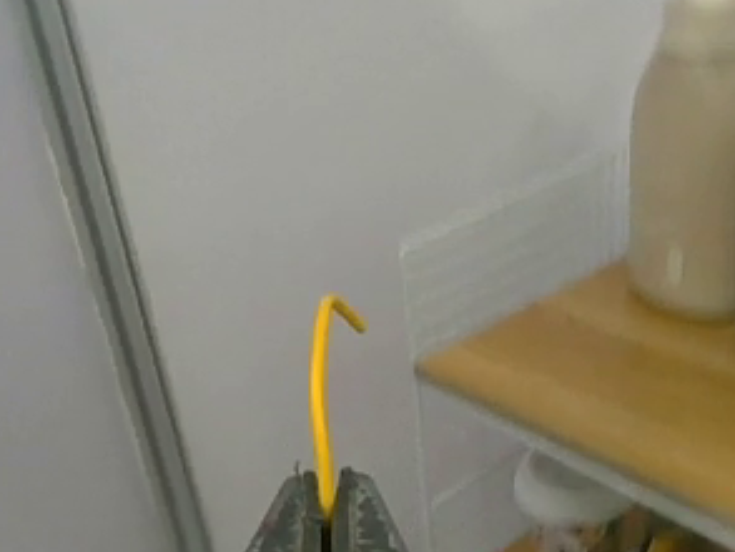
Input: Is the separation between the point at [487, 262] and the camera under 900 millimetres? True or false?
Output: True
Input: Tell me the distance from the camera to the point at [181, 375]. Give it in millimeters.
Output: 796 millimetres
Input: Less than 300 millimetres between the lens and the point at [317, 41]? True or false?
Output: False
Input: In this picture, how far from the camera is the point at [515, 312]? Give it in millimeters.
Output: 579 millimetres
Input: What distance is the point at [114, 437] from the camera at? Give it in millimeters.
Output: 757 millimetres
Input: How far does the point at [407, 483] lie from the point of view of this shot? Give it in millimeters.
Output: 805 millimetres
